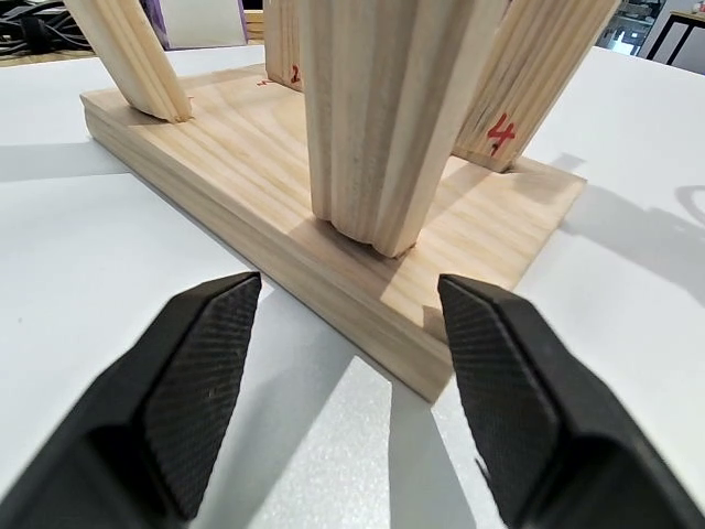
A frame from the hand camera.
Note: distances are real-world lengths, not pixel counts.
What is the distance between the spot at (x=359, y=403) and the spot at (x=415, y=22), measured point to point? A rough figure will do.
Answer:
It comes to 4 inches.
Less than 3 inches from the camera: is that where the spot at (x=179, y=118) is?
Answer:
No.
From the camera, how far is the spot at (x=415, y=22)? A rough figure will do.
Answer:
Looks like 3 inches.
Let me know the depth of the spot at (x=359, y=403). A rough figure will do.
Answer:
Roughly 4 inches.
How far is the spot at (x=197, y=191) from where the picture was taken? A rough figure will do.
Answer:
Around 6 inches.
